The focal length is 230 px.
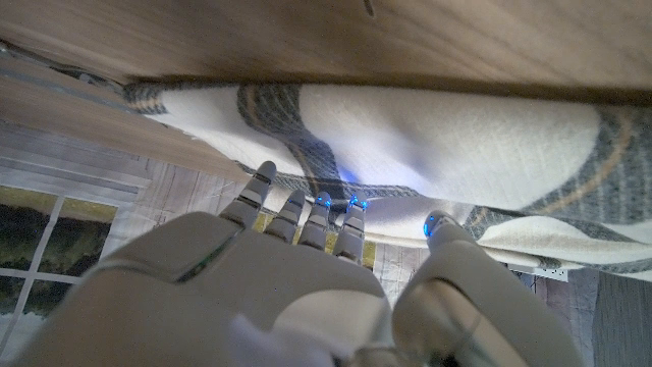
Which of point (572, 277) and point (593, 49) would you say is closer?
point (593, 49)

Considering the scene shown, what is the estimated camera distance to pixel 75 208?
0.407 m

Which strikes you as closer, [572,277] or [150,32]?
[150,32]

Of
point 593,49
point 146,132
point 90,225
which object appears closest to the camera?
point 593,49

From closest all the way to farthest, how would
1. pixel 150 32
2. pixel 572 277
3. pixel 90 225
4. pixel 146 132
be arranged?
pixel 150 32
pixel 146 132
pixel 90 225
pixel 572 277

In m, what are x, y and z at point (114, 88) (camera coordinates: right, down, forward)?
(-0.173, -0.076, 0.182)

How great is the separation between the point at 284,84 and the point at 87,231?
0.513m

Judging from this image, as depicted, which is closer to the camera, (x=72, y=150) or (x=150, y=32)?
(x=150, y=32)

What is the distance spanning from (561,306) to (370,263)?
26.13 inches

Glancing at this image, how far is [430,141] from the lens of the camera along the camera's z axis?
0.344 feet

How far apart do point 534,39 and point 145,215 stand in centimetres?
56.1

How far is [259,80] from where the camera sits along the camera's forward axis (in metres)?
0.131

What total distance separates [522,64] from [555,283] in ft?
3.135

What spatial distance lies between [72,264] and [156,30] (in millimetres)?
500

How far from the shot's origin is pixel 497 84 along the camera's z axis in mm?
96

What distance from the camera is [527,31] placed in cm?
7.3

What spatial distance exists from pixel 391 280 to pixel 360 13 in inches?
22.18

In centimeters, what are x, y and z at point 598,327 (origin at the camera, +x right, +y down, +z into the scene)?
(81.9, 38.5, 69.2)

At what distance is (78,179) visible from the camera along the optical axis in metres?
0.414

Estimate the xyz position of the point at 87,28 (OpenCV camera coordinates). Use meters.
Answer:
(-0.130, -0.081, 0.121)

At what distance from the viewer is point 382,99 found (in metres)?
0.108

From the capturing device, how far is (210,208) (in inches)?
18.28

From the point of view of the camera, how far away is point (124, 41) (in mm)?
126
